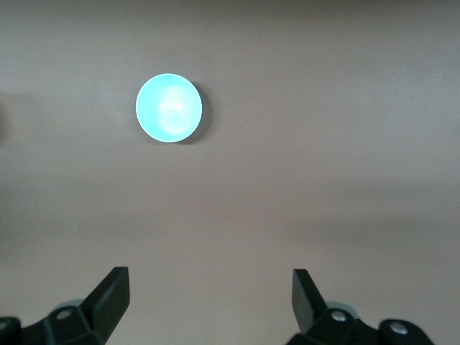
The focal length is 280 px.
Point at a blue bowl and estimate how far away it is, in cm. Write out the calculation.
Pixel: (169, 110)
Edges: (168, 73), (168, 142)
Apparent span = 142 − 73 = 69 px
Actual span ≈ 12.2 cm
Depth = focal length × actual span / apparent span = 280 × 12.2 / 69 = 49.5 cm
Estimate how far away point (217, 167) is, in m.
0.548
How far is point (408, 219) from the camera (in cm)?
53.5
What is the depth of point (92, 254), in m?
0.597
